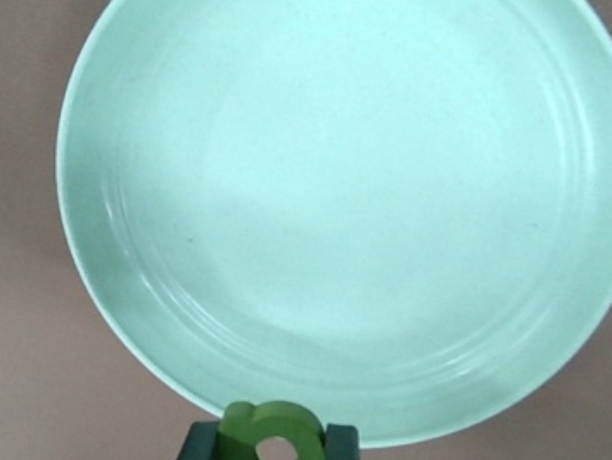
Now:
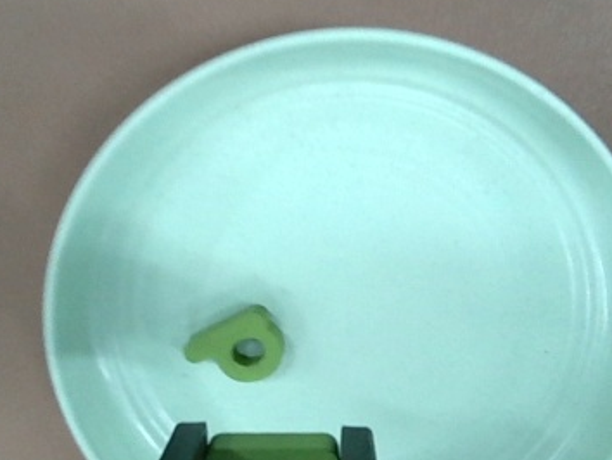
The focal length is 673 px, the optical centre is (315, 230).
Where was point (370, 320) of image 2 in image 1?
[364, 190]
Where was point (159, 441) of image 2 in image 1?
[166, 302]
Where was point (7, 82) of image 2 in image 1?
out of view
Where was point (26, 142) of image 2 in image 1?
[35, 13]
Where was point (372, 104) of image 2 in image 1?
out of view
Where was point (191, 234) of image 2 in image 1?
[192, 103]
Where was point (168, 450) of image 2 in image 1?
on the gripper
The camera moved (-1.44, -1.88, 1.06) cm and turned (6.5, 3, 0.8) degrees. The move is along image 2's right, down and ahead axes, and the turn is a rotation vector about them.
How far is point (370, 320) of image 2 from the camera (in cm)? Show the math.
In image 1: (364, 190)
Lens distortion: small
Corrected for the turn = (364, 190) rotated by (-6.5, -3, -0.8) degrees = (329, 266)
Disparity in y = 266 - 320 = -54 px
Pixels from centre = 266 - 230 = 36 px
Depth = (focal length * move down - pixels from centre * move ahead) / disparity = (673 * (-1.88) - 36 * 1.06) / (-54) = (-1265.24 - 38.16) / (-54) = -1303.4 / (-54) = 24.1 cm
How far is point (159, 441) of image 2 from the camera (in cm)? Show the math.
In image 1: (166, 302)
Lens distortion: small
Corrected for the turn = (166, 302) rotated by (-6.5, -3, -0.8) degrees = (127, 384)
Disparity in y = 384 - 441 = -57 px
Pixels from centre = 384 - 230 = 154 px
Depth = (focal length * move down - pixels from centre * move ahead) / disparity = (673 * (-1.88) - 154 * 1.06) / (-57) = (-1265.24 - 163.24) / (-57) = -1428.48 / (-57) = 25.1 cm
